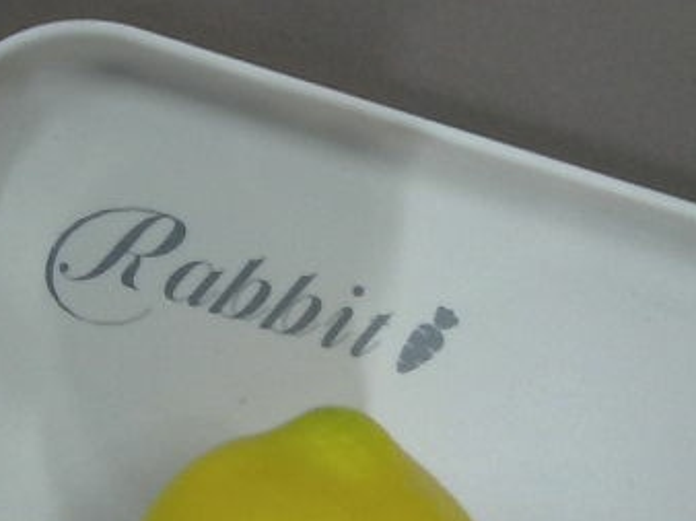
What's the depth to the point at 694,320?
22.0 centimeters
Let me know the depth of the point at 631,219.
21.1 centimeters
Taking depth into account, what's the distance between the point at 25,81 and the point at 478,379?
11.6 centimeters
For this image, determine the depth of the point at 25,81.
19.0 centimeters
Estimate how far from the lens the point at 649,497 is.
22.6 centimeters
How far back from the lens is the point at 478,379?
21.7 centimeters
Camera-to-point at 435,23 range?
20.3 centimeters
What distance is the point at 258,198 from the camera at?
20.4 centimeters
